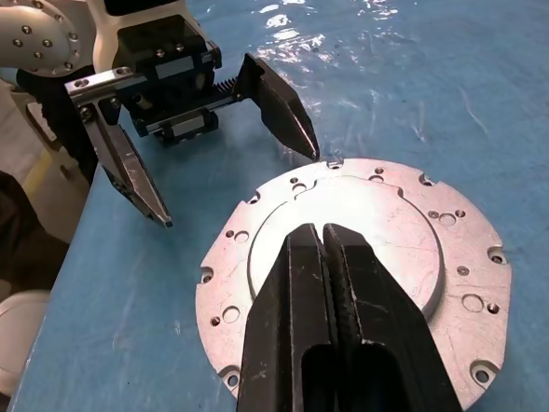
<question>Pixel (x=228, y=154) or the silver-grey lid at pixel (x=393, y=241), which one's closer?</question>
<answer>silver-grey lid at pixel (x=393, y=241)</answer>
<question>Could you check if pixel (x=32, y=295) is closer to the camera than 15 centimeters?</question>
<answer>No</answer>
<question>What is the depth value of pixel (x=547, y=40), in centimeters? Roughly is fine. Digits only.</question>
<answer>25</answer>
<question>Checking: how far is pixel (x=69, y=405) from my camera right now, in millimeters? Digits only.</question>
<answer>145</answer>
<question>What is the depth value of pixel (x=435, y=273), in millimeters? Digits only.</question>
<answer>104</answer>
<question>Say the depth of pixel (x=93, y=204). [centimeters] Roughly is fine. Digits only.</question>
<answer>22</answer>
